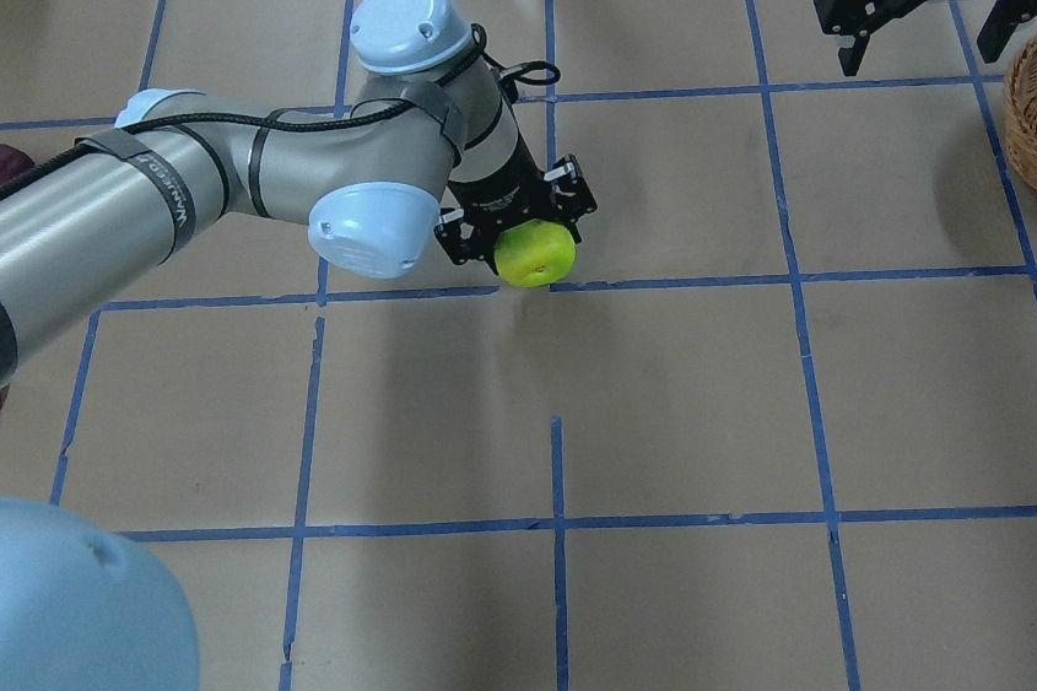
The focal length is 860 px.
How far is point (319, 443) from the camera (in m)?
0.829
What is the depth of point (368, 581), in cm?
77.3
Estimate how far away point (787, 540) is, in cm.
76.8
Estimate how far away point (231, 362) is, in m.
0.869
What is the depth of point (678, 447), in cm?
80.7
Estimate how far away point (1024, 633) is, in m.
0.727
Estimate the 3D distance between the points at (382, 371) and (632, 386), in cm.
25.0
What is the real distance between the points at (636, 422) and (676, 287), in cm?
14.9
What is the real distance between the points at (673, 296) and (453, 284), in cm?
22.7
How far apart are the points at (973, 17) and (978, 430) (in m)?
0.497
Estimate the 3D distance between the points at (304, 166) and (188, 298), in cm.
42.3
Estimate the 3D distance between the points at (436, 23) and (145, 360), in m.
0.517
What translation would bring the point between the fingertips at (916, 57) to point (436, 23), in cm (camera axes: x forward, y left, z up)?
-0.9, 31.7, 1.9
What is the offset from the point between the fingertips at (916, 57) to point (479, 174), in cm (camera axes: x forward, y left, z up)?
10.6, 29.7, -6.2
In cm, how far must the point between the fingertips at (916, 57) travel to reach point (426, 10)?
32.5
